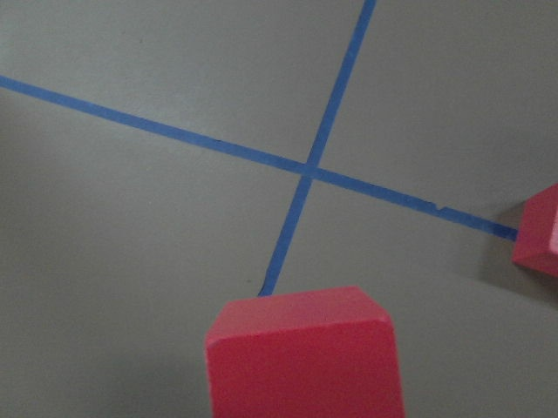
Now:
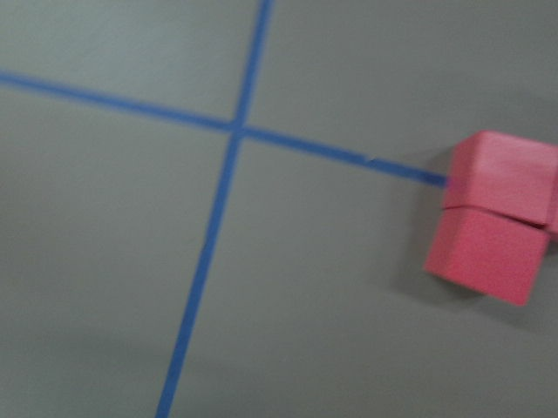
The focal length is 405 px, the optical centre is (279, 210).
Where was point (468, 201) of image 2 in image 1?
[549, 249]
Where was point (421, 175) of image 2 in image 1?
[491, 226]
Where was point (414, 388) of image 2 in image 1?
out of view
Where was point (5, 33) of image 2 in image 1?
[97, 70]
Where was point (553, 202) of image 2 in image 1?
out of view
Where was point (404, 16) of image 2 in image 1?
[471, 82]
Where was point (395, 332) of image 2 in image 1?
[467, 390]
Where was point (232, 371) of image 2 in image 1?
out of view
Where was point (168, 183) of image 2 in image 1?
[236, 216]
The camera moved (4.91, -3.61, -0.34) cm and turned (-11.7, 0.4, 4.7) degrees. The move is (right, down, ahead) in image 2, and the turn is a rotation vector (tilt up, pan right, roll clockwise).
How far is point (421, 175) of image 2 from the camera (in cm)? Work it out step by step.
Match in image 1: (491, 226)
Lens distortion: small
Corrected for the turn = (491, 226) rotated by (11.7, -0.4, -4.7) degrees = (488, 125)
Parallax in x = 488 - 421 = 67 px
Pixels from centre = 488 - 279 = 209 px
Depth = (focal length * move right - pixels from centre * move ahead) / parallax = (405 * 4.91 - 209 * (-0.34)) / 67 = (1988.55 - (-71.06)) / 67 = 2059.61 / 67 = 30.7 cm
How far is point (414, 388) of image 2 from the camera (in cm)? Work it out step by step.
Match in image 1: out of view, so can't triangulate
Estimated depth ~ 30.0 cm
